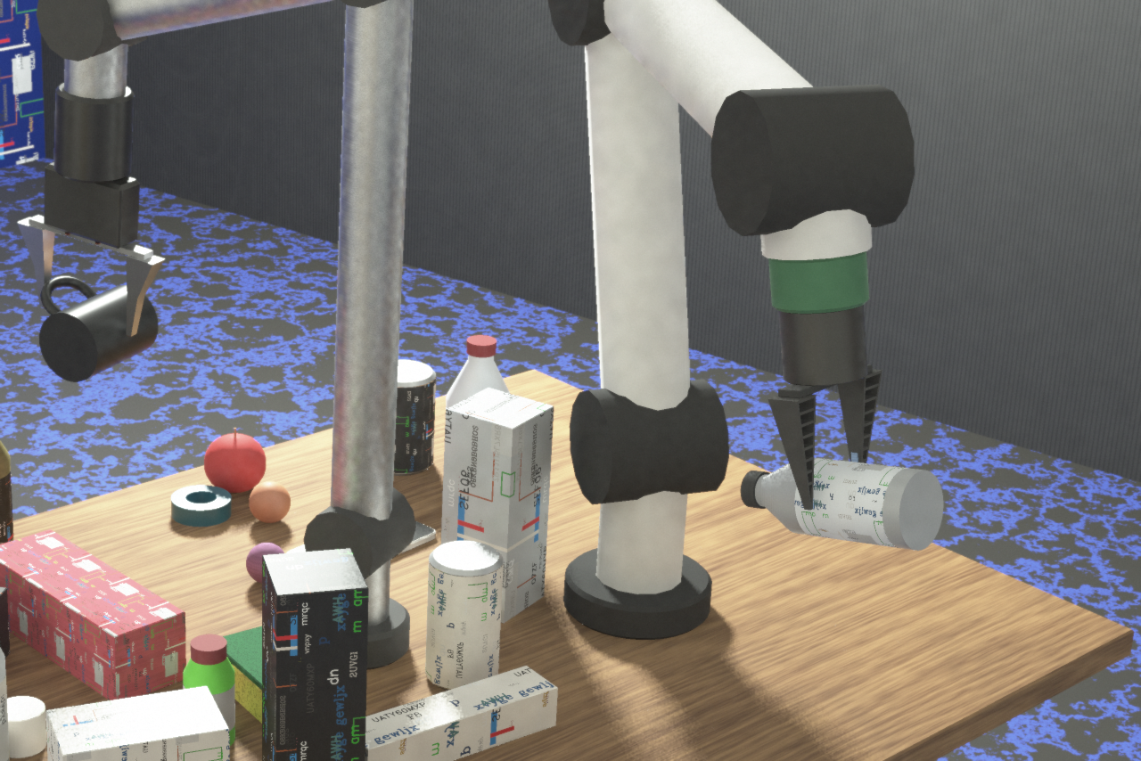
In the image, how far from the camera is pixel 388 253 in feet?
6.05

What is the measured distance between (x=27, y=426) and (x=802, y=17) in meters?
1.82

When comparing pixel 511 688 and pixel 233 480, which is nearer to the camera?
pixel 511 688

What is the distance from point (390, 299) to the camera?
186.2 centimetres

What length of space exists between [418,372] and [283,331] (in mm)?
2675

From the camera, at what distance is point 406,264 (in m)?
5.48

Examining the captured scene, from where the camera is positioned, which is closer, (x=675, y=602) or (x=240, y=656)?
(x=240, y=656)

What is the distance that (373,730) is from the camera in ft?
5.90

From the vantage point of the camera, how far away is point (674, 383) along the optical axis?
2.01m

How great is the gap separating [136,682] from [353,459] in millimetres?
270

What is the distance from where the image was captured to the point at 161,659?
1.91 m

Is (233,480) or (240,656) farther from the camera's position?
(233,480)

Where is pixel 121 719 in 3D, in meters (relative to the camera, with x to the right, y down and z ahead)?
(-0.352, 0.266, 1.705)

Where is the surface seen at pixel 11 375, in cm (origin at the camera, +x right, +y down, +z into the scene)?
(-119.5, -1.0, 465.0)

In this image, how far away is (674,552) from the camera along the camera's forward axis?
81.08 inches

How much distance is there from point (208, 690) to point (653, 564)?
48.2 cm

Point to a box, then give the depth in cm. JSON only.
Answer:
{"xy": [91, 617], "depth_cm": 189.2}

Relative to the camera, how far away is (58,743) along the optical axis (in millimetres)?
1668
